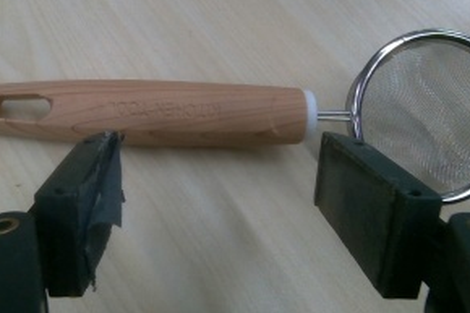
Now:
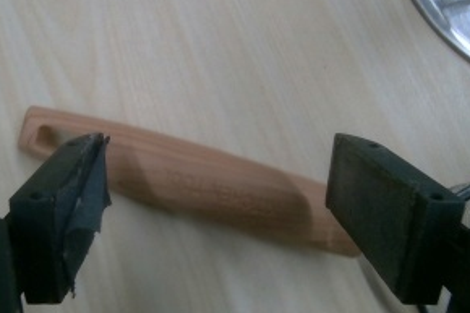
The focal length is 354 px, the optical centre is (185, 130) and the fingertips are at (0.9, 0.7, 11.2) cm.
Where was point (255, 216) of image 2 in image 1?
[201, 122]
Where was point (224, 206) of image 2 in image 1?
[171, 121]
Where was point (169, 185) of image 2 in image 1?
[117, 116]
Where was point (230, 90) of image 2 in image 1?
[161, 39]
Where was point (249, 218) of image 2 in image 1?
[196, 125]
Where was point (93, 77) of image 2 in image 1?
[29, 54]
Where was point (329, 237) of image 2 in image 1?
[272, 124]
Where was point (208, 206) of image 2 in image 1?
[157, 125]
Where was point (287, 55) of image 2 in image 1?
[207, 1]
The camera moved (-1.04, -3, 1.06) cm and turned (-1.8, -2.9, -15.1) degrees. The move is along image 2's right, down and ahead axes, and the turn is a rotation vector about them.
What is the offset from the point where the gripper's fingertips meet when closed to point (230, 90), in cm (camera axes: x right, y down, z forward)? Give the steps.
Match in image 1: (161, 39)
Lens distortion: small
With the camera's turn undone = (161, 39) rotated by (1.8, 2.9, 15.1) degrees = (205, 26)
Disparity in y = 26 - 90 = -64 px
Pixels from centre = 26 - 130 = -104 px
Depth = (focal length * move down - pixels from centre * move ahead) / disparity = (354 * (-3) - (-104) * 1.06) / (-64) = (-1062 - (-110.24)) / (-64) = -951.76 / (-64) = 14.9 cm
Right of the camera = (x - centre x) * depth / focal length = (230 - 185) * 14.9 / 354 = 1.9 cm
Down from the camera = (y - centre y) * depth / focal length = (90 - 130) * 14.9 / 354 = -1.7 cm
Offset = (right, down, depth) - fingertips = (1.9, -1.7, 14.9) - (0.9, 0.7, 11.2) = (1.0, -2.4, 3.7) cm
Between the fingers? no
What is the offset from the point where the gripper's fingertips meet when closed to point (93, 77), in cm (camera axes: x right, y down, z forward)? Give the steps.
Match in image 1: (29, 54)
Lens distortion: small
With the camera's turn undone = (29, 54) rotated by (1.8, 2.9, 15.1) degrees = (75, 9)
Disparity in y = 9 - 77 = -68 px
Pixels from centre = 9 - 130 = -121 px
Depth = (focal length * move down - pixels from centre * move ahead) / disparity = (354 * (-3) - (-121) * 1.06) / (-68) = (-1062 - (-128.26)) / (-68) = -933.74 / (-68) = 13.7 cm
Right of the camera = (x - centre x) * depth / focal length = (93 - 185) * 13.7 / 354 = -3.6 cm
Down from the camera = (y - centre y) * depth / focal length = (77 - 130) * 13.7 / 354 = -2.1 cm
Offset = (right, down, depth) - fingertips = (-3.6, -2.1, 13.7) - (0.9, 0.7, 11.2) = (-4.5, -2.8, 2.5) cm
Between the fingers? no
